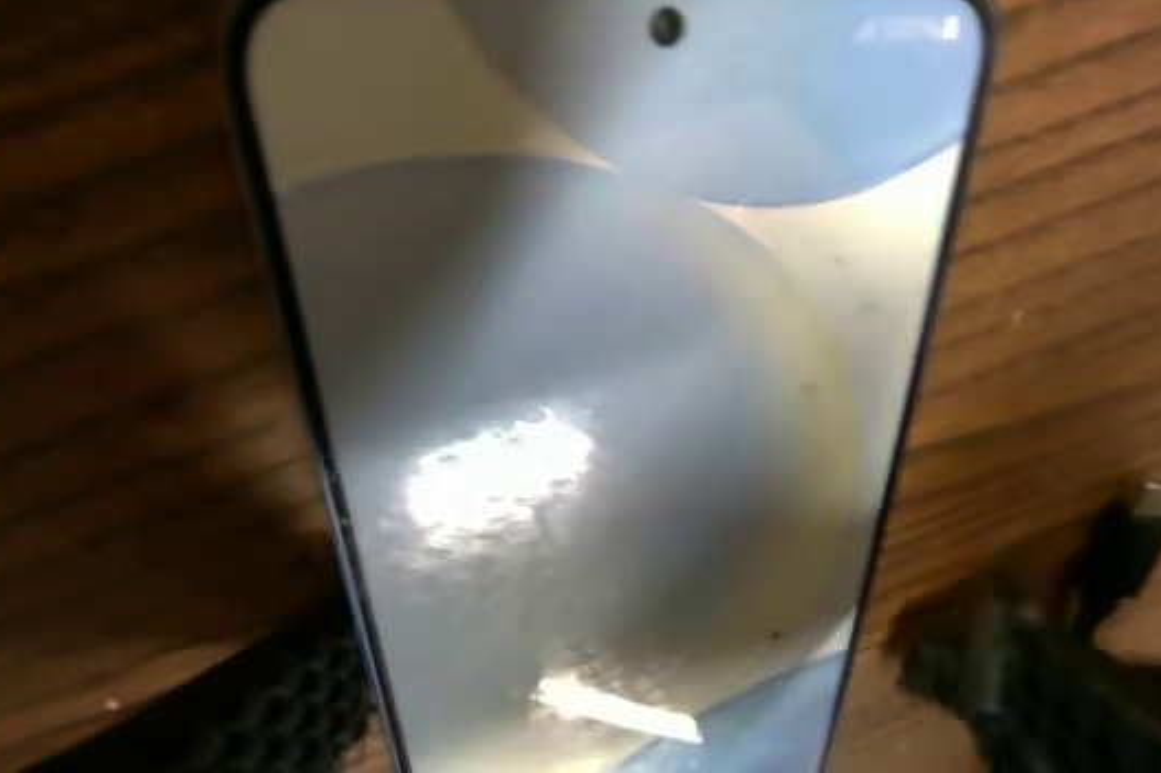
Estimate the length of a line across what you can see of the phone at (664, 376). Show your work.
True size ≈ 6.3 cm
Edges: (300, 376), (917, 376)
Size in the image = 917 - 300 = 617 px
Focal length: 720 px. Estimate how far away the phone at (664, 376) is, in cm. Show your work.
Depth = focal length × true size / size in the image = 720 × 6.3 / 617 = 7.4 cm
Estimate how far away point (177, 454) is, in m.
0.076
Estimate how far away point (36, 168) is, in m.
0.061
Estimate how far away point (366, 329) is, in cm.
6.8
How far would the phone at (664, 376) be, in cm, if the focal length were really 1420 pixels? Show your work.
Depth = focal length × true size / size in the image = 1420 × 6.3 / 617 = 14.5 cm
